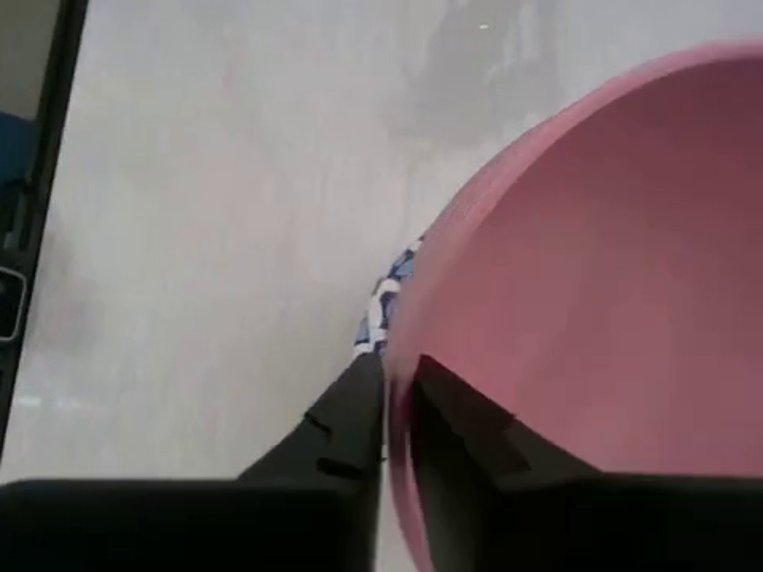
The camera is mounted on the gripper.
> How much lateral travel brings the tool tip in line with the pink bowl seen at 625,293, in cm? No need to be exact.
right: 6
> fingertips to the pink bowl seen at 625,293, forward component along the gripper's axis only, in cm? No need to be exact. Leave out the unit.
3
